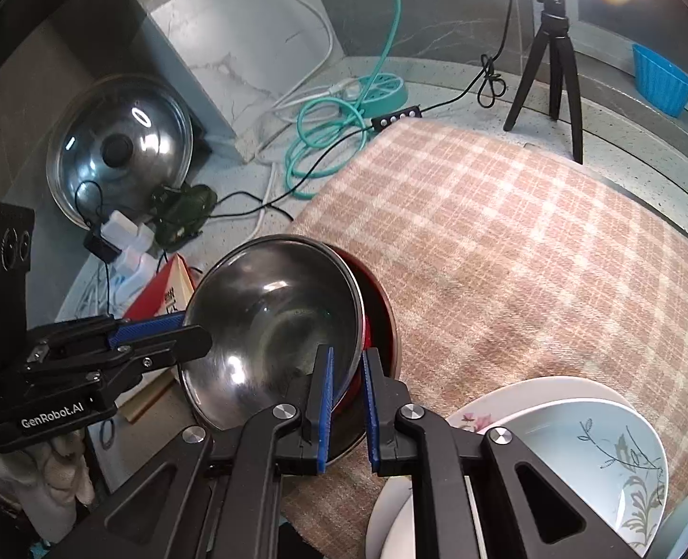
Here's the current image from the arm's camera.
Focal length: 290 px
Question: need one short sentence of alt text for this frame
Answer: A black gripper with blue-lined jaws works at a cluttered counter with bowls and a plaid cloth.

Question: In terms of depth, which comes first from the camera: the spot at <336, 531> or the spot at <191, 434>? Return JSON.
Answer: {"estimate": "spot at <191, 434>"}

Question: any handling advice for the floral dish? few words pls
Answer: Gently, it may chip

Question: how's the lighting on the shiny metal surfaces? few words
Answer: Bright glare spots

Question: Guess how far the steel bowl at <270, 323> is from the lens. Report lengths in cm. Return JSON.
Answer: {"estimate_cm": 18.2}

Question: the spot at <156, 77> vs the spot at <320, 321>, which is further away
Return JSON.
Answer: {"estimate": "spot at <156, 77>"}

